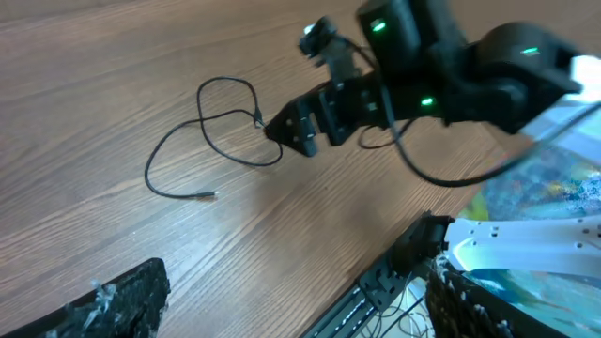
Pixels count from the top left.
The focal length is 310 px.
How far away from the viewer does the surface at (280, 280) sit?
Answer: About 20.3 in.
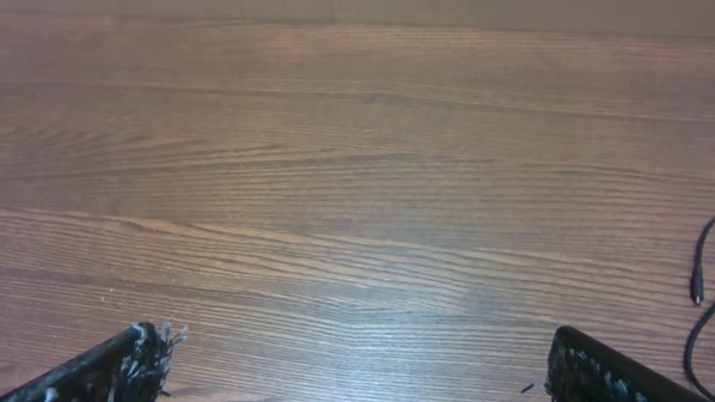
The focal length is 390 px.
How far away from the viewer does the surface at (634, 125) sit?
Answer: About 19.2 in.
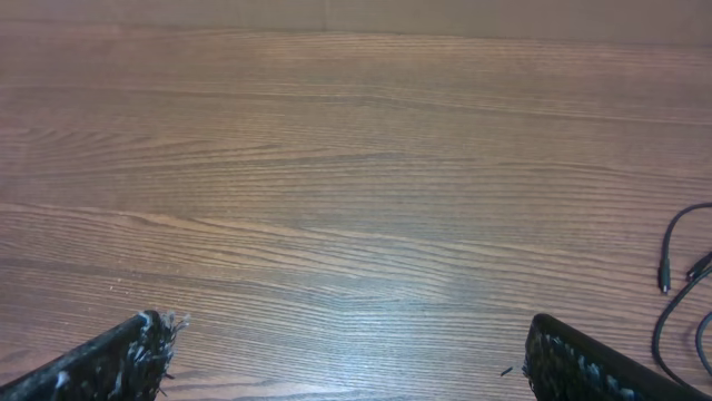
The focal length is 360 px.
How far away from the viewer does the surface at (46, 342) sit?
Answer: About 14.5 in.
